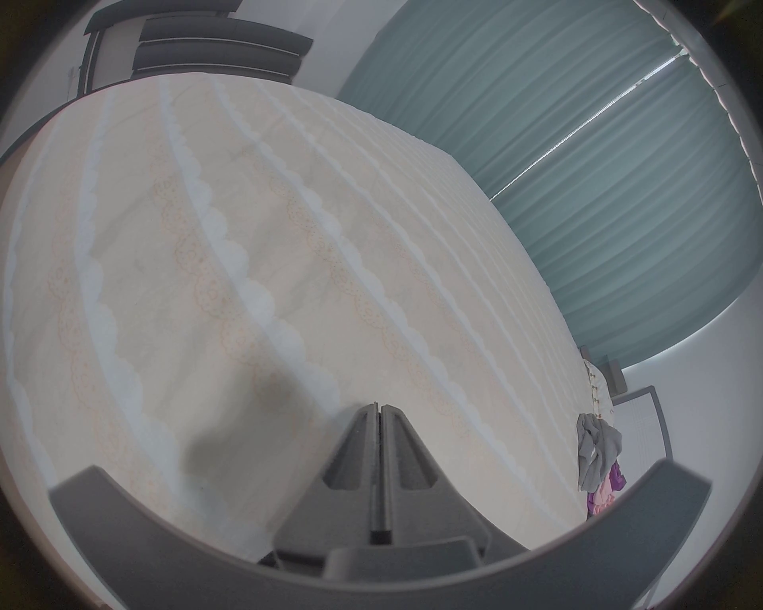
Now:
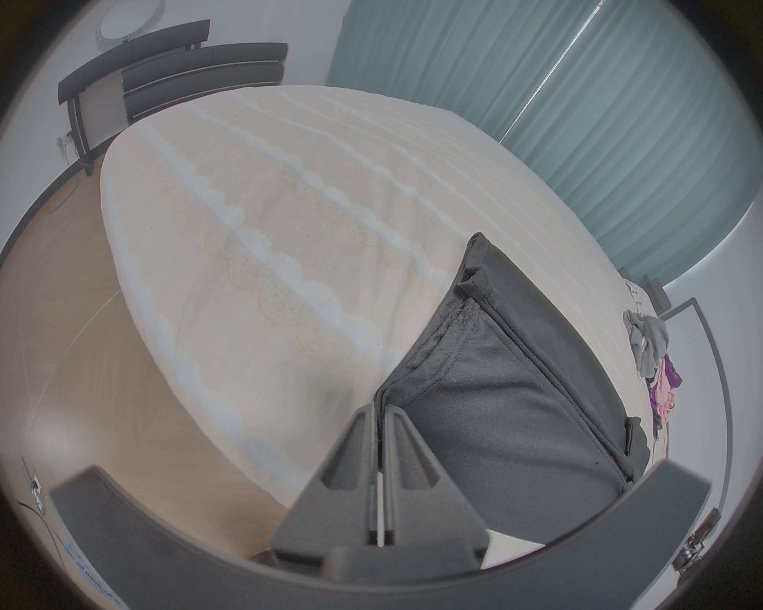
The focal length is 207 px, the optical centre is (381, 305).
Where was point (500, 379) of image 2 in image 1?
out of view
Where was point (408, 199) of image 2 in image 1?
[245, 336]
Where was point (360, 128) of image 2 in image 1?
[276, 153]
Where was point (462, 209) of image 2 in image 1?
[375, 343]
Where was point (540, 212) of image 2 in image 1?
[515, 304]
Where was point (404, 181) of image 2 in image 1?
[267, 281]
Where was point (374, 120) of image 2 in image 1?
[318, 142]
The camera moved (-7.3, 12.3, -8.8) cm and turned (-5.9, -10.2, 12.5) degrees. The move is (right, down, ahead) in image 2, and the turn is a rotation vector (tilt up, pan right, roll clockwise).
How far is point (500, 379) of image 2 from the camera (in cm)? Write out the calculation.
Match in image 1: out of view, so can't triangulate
Depth ≈ 13.2 cm
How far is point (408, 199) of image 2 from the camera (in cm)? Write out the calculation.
Match in image 1: (245, 336)
Lens distortion: too large to triangulate
Depth ≈ 19.0 cm
